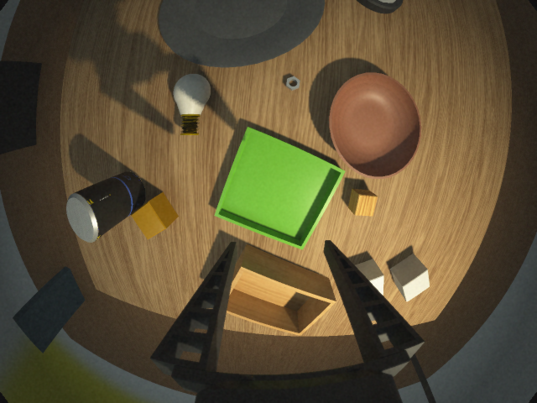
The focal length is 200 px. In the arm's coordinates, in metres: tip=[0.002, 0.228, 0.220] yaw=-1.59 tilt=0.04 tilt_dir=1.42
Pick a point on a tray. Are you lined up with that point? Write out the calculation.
Tray: at (277, 189)
Where the gripper would land: (278, 192)
Offset right in the picture ≈ -0.001 m
Offset up in the picture ≈ 0.005 m
Picture right, in the arm's axes = (cos(yaw), sin(yaw)) = (cos(-1.59), sin(-1.59)) = (-0.019, -1.000)
Picture up, in the arm's axes = (-sin(yaw), cos(yaw)) = (1.000, -0.019)
Move = offset right * picture right + offset up * picture up = -0.001 * (-0.019, -1.000) + 0.005 * (1.000, -0.019) = (0.005, 0.001) m
Goal = tip + move = (0.002, 0.228) + (0.005, 0.001) = (0.007, 0.229) m
Length of the move = sqrt(0.005^2 + 0.001^2) = 0.005 m
Lined up (within 0.02 m)? 0.005 < 0.02, so yes
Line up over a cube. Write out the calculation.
Cube: at (362, 202)
Where the gripper would land: (278, 192)
Offset right in the picture ≈ 0.112 m
Offset up in the picture ≈ -0.005 m
Picture right, in the arm's axes = (cos(yaw), sin(yaw)) = (cos(-1.59), sin(-1.59)) = (-0.019, -1.000)
Picture up, in the arm's axes = (-sin(yaw), cos(yaw)) = (1.000, -0.019)
Move = offset right * picture right + offset up * picture up = 0.112 * (-0.019, -1.000) + (-0.005) * (1.000, -0.019) = (-0.007, -0.112) m
Goal = tip + move = (0.002, 0.228) + (-0.007, -0.112) = (-0.005, 0.116) m
Length of the move = sqrt((-0.007)^2 + (-0.112)^2) = 0.112 m
Already lined up (within 0.02 m)? 0.112 >= 0.02, so no
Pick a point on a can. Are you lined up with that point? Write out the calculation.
Can: at (104, 205)
Where the gripper would land: (278, 192)
Offset right in the picture ≈ -0.209 m
Offset up in the picture ≈ 0.016 m (as if seen from straight overhead; perspective puts the point's pixel below the landing spot)
Picture right, in the arm's axes = (cos(yaw), sin(yaw)) = (cos(-1.59), sin(-1.59)) = (-0.019, -1.000)
Picture up, in the arm's axes = (-sin(yaw), cos(yaw)) = (1.000, -0.019)
Move = offset right * picture right + offset up * picture up = -0.209 * (-0.019, -1.000) + 0.016 * (1.000, -0.019) = (0.020, 0.209) m
Goal = tip + move = (0.002, 0.228) + (0.020, 0.209) = (0.022, 0.437) m
Length of the move = sqrt(0.020^2 + 0.209^2) = 0.210 m
Lined up (within 0.02 m)? 0.210 >= 0.02, so no
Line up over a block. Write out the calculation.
Block: at (154, 216)
Where the gripper would land: (278, 192)
Offset right in the picture ≈ -0.169 m
Offset up in the picture ≈ -0.019 m
Picture right, in the arm's axes = (cos(yaw), sin(yaw)) = (cos(-1.59), sin(-1.59)) = (-0.019, -1.000)
Picture up, in the arm's axes = (-sin(yaw), cos(yaw)) = (1.000, -0.019)
Move = offset right * picture right + offset up * picture up = -0.169 * (-0.019, -1.000) + (-0.019) * (1.000, -0.019) = (-0.016, 0.169) m
Goal = tip + move = (0.002, 0.228) + (-0.016, 0.169) = (-0.014, 0.397) m
Length of the move = sqrt((-0.016)^2 + 0.169^2) = 0.170 m
Already lined up (within 0.02 m)? 0.170 >= 0.02, so no
